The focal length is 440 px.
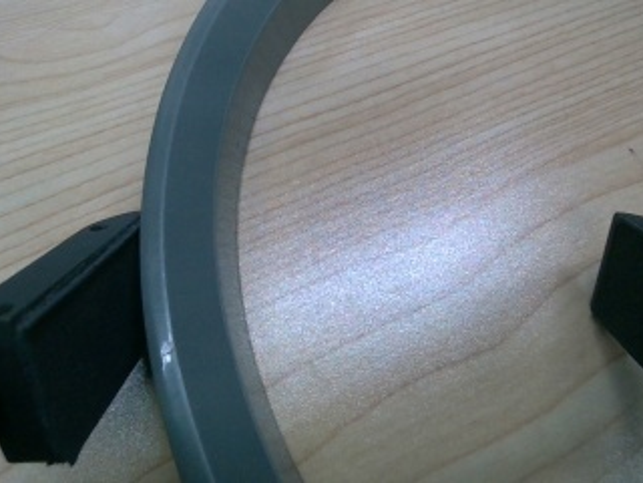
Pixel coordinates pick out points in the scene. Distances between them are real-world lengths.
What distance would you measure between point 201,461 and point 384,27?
0.119 meters

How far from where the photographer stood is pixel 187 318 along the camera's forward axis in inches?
2.89

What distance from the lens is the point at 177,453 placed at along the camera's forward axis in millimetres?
64

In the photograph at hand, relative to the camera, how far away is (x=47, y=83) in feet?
0.406

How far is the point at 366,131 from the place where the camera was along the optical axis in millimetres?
113

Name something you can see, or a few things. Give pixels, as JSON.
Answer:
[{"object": "ring band", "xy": [185, 302]}]

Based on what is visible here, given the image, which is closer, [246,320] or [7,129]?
[246,320]

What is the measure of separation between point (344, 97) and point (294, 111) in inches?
0.56

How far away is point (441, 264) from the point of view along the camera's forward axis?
0.098 m

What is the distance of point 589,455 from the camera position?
0.082m

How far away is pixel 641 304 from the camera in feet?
0.235

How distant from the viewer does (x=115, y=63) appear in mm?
126

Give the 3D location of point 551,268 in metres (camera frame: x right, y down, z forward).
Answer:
(0.053, 0.006, 0.097)

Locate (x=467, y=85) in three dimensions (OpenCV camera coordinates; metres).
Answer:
(0.040, -0.043, 0.117)

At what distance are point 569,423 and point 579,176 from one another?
5.9 cm

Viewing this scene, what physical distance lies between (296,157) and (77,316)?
63 millimetres

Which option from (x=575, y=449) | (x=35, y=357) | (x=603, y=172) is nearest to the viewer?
(x=35, y=357)

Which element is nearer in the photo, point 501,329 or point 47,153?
point 501,329
